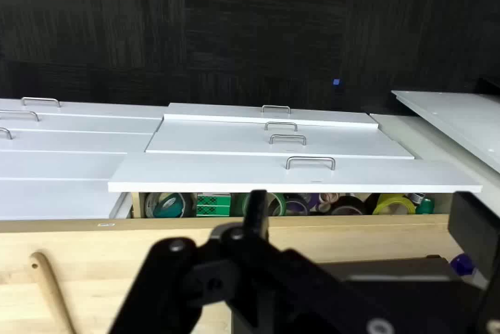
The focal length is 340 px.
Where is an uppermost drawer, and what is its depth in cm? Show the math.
Pixel: (188, 112)
Opposite edges: (167, 110), (372, 119)
Apparent size = sqrt((372 - 167)**2 + (119 - 110)**2) = 205 px
Actual size ~ 76.3 cm
Distance = focal length * actual size / apparent size = 340 * 76.3 / 205 = 126.5 cm
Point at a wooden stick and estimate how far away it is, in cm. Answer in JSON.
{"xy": [41, 272], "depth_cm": 55.8}
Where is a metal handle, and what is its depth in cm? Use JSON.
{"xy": [292, 158], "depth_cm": 74.7}
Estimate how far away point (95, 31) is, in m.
1.22
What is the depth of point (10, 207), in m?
0.64
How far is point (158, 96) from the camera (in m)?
1.35
